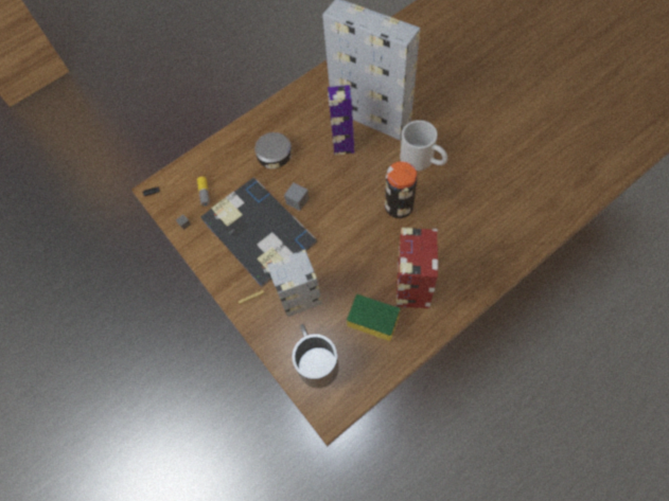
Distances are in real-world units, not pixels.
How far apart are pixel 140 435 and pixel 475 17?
1.547 m

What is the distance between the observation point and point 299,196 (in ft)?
3.977

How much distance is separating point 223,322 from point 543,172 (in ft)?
3.639

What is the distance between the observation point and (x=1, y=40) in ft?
6.942

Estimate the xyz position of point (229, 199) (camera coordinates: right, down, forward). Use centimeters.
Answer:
(-23.8, -11.5, 125.2)

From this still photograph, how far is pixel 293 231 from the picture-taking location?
120.6 centimetres

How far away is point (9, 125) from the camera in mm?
2292

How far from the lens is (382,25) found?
1071mm

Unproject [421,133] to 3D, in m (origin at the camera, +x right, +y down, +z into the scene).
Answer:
(0.195, -0.263, 1.258)

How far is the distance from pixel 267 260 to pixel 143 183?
0.377m

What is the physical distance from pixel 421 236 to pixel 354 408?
341 millimetres

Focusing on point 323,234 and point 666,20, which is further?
point 666,20

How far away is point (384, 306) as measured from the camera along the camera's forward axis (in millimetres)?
1090

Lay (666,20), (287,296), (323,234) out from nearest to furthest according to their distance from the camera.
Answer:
1. (287,296)
2. (323,234)
3. (666,20)

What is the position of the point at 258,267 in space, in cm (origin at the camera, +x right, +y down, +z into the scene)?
(-16.1, 3.6, 117.3)

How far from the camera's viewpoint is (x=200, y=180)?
1267mm

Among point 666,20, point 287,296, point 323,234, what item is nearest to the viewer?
point 287,296

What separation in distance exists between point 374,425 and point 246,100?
1371mm

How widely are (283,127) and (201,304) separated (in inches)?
31.32

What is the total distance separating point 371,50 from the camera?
1107 mm

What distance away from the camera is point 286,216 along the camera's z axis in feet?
4.013

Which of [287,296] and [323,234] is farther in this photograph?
[323,234]
